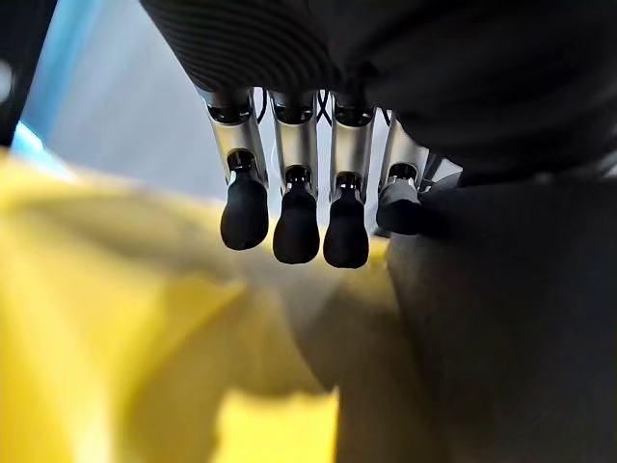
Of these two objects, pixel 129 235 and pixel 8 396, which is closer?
pixel 8 396

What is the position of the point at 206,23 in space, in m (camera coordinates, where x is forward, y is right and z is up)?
(0.066, -0.024, 0.049)

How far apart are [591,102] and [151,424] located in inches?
4.95

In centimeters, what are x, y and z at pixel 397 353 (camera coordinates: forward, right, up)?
(10.5, 2.8, -3.6)

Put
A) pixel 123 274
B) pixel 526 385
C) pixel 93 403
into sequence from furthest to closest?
pixel 123 274
pixel 93 403
pixel 526 385

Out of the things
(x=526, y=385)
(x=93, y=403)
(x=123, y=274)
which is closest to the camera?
(x=526, y=385)

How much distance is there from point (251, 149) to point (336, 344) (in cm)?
8.4

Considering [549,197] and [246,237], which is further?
[246,237]

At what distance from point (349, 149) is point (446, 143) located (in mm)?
57

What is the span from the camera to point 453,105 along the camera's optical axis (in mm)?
61

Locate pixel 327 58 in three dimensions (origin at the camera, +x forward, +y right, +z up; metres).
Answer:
(0.070, 0.003, 0.044)

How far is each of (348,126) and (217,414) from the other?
0.110 meters

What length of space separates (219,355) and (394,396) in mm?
60

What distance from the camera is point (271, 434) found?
0.284 ft

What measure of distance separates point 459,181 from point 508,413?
0.063m

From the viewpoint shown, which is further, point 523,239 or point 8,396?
point 8,396

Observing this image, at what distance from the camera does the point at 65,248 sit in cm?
12.7

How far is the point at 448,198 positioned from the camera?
3.77 inches

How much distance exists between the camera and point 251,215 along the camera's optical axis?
108 millimetres

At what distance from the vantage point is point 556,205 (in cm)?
6.1

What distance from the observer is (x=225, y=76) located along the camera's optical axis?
3.21 inches

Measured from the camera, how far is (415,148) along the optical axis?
119 mm

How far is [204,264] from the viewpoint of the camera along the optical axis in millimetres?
140
